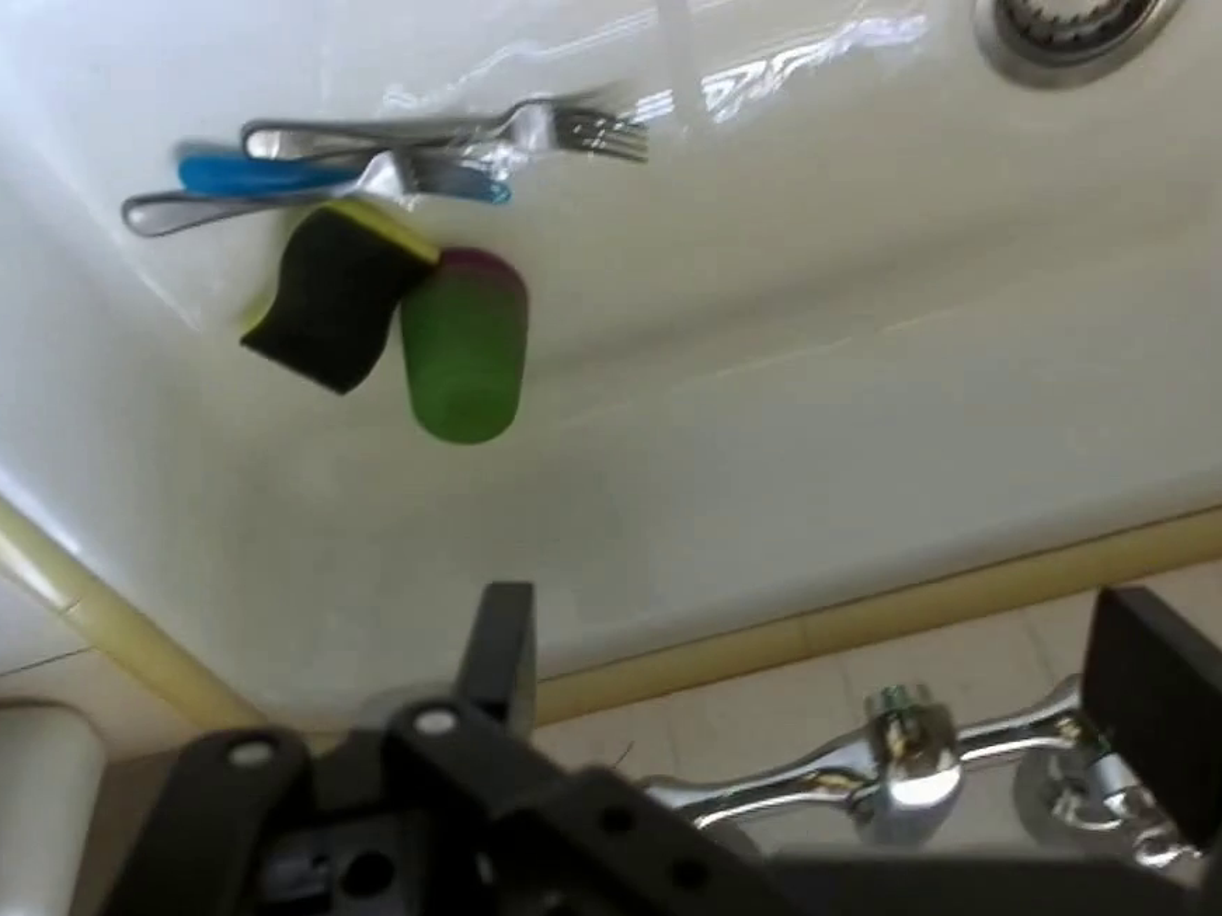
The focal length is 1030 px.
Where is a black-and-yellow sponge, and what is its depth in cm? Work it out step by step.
Pixel: (337, 302)
Opposite edges: (281, 256), (389, 328)
Span in the image = √((389 - 281)² + (328 - 256)²) = 130 px
Physical span ≈ 7.2 cm
Distance = focal length × physical span / span in the image = 1030 × 7.2 / 130 = 57.0 cm
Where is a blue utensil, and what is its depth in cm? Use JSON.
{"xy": [263, 173], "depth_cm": 54.3}
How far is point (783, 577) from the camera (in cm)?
61.2
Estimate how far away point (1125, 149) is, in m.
0.604
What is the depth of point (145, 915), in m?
0.085
